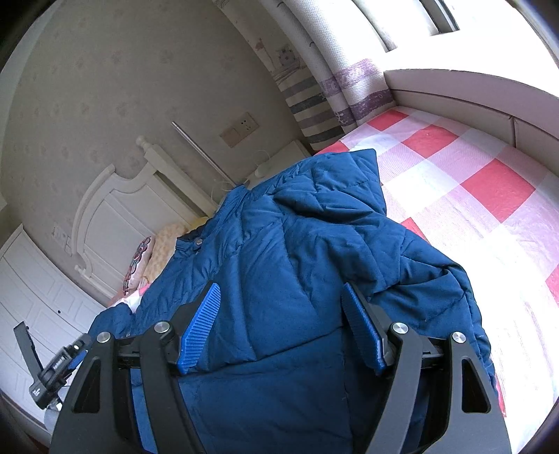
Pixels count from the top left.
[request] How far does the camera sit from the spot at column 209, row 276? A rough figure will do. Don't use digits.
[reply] Twenty-five centimetres.
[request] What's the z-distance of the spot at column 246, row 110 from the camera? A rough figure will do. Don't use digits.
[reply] Eighty-seven centimetres.
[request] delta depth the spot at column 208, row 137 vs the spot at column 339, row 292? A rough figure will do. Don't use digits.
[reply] Eighty centimetres.
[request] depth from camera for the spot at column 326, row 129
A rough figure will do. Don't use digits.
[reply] Sixty-three centimetres.
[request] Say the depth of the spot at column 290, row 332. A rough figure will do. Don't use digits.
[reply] Twelve centimetres.
